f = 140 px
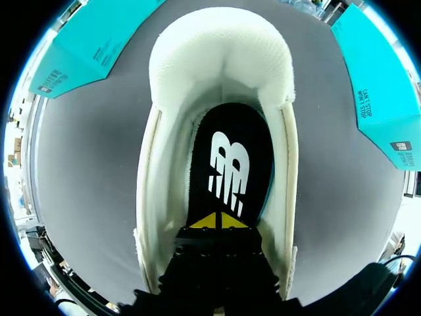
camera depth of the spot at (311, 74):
5.2 inches
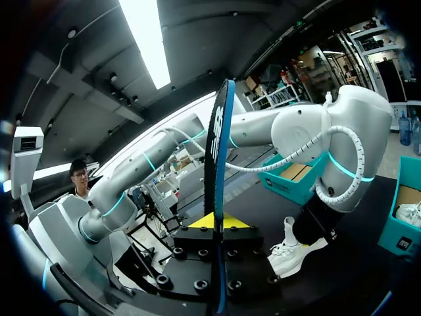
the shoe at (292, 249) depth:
11.4 inches
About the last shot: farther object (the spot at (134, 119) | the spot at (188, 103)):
The spot at (188, 103)
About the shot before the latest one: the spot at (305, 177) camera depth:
5.4 inches
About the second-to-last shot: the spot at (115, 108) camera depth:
5.4 inches
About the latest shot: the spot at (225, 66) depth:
174.5 inches
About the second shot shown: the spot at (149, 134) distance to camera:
171.9 inches
